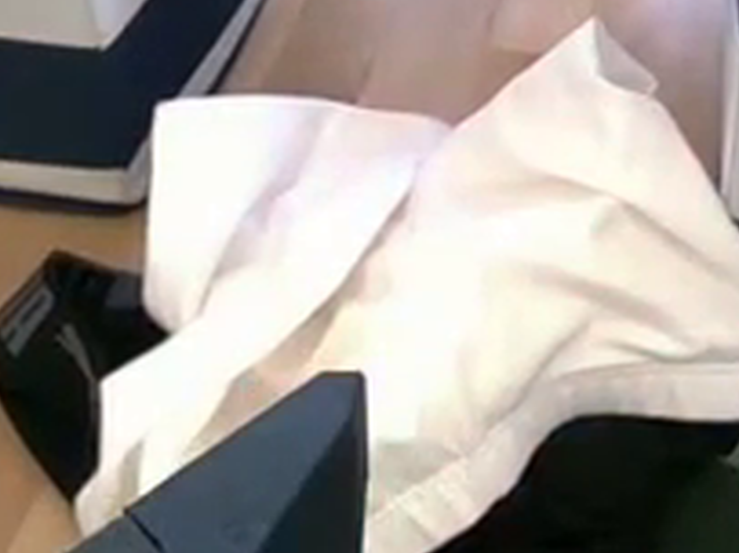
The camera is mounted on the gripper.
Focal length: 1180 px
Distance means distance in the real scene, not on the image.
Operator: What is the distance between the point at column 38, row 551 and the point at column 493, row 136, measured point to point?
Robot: About 20.0 centimeters
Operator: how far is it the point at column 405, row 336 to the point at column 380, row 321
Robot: About 1.1 centimeters
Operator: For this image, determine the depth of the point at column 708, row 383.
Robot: About 33.8 centimeters
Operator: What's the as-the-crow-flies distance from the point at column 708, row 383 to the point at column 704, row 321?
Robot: About 1.8 centimeters
